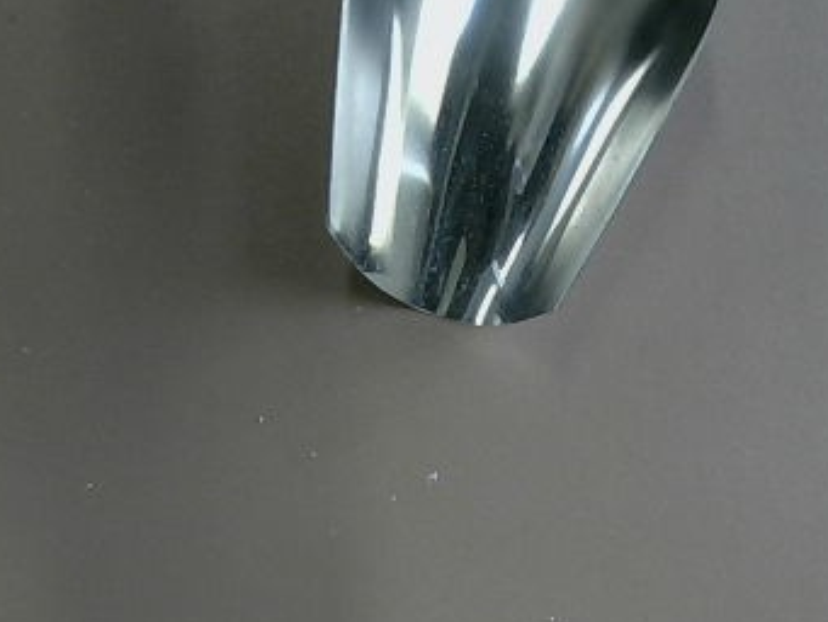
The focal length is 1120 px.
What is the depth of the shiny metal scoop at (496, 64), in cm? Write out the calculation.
Real span ≈ 9.1 cm
Endpoints: (340, 50), (681, 81)
Span in pixels = √((681 - 340)² + (81 - 50)²) = 342 px
Distance = focal length · real span / span in pixels = 1120 · 9.1 / 342 = 29.8 cm
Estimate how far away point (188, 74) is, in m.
0.330
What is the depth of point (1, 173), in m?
0.331
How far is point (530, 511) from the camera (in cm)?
33.3
